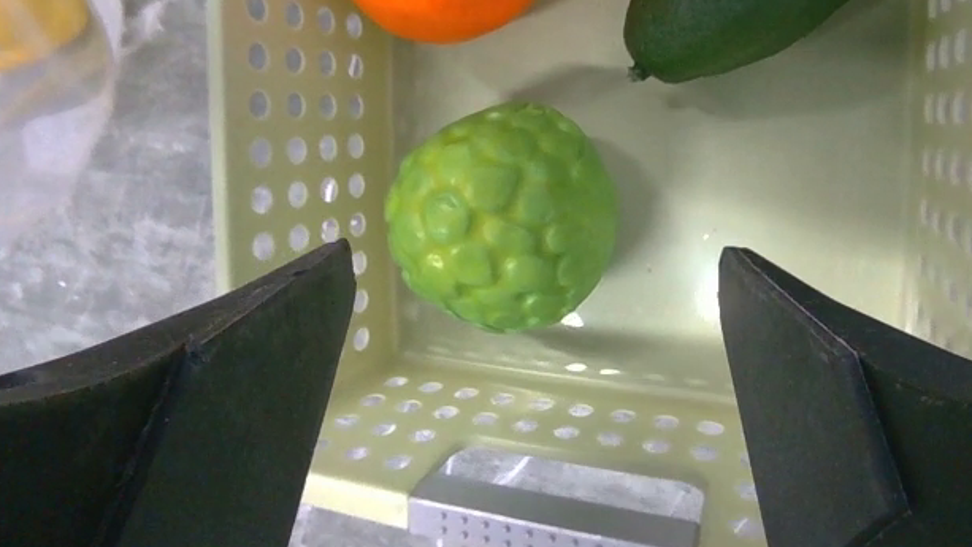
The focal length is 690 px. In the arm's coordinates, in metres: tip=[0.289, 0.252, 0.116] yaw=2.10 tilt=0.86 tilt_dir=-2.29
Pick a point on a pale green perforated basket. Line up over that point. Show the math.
Pale green perforated basket: pixel (838, 157)
Going straight down, the gripper lands at: (623, 218)
Offset right in the image ~ 0.063 m
Offset up in the image ~ 0.018 m
Image right, in the arm's axes = (cos(yaw), sin(yaw)) = (cos(2.10), sin(2.10)) = (-0.505, 0.863)
Image up, in the arm's axes = (-sin(yaw), cos(yaw)) = (-0.863, -0.505)
Move = offset right * image right + offset up * image up = 0.063 * (-0.505, 0.863) + 0.018 * (-0.863, -0.505) = (-0.047, 0.045) m
New position = tip + move = (0.289, 0.252) + (-0.047, 0.045) = (0.242, 0.297) m
Length of the move = sqrt((-0.047)**2 + 0.045**2) = 0.065 m
Lined up before moving (within 0.02 m)? 0.065 >= 0.02, so no
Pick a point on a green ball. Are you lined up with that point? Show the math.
Green ball: pixel (501, 197)
Going straight down, the gripper lands at: (623, 218)
Offset right in the image ~ -0.026 m
Offset up in the image ~ 0.009 m
Image right, in the arm's axes = (cos(yaw), sin(yaw)) = (cos(2.10), sin(2.10)) = (-0.505, 0.863)
Image up, in the arm's axes = (-sin(yaw), cos(yaw)) = (-0.863, -0.505)
Move = offset right * image right + offset up * image up = -0.026 * (-0.505, 0.863) + 0.009 * (-0.863, -0.505) = (0.005, -0.027) m
New position = tip + move = (0.289, 0.252) + (0.005, -0.027) = (0.294, 0.225) m
Length of the move = sqrt(0.005**2 + (-0.027)**2) = 0.027 m
Lined up (within 0.02 m)? 0.027 >= 0.02, so no
